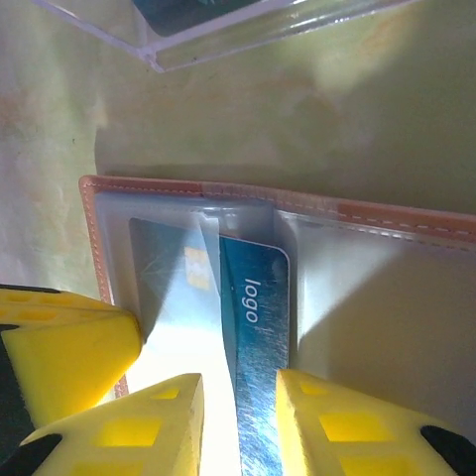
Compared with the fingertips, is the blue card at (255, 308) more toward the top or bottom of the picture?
top
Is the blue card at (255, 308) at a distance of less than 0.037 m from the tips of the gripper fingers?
yes
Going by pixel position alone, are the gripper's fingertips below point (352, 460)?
no
